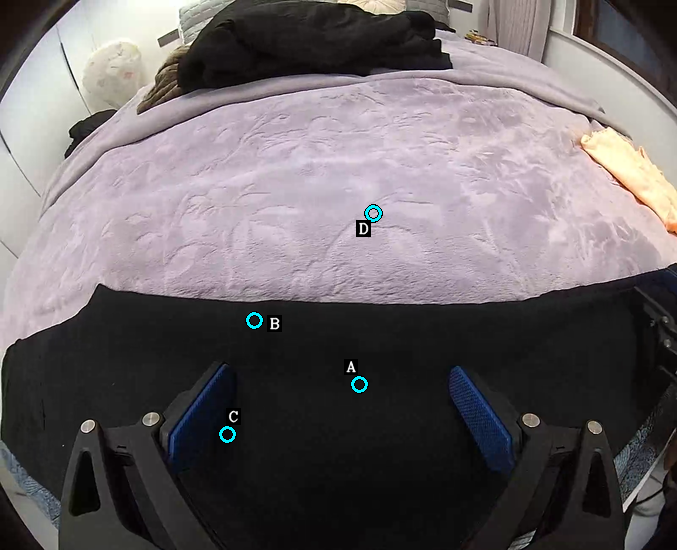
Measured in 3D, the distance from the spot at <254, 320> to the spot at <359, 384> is 6.0 centimetres.
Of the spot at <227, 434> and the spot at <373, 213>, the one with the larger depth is the spot at <373, 213>.
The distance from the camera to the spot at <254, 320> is 12.5 centimetres.
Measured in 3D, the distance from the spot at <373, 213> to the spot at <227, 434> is 14.4 centimetres.
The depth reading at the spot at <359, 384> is 10.9 centimetres.
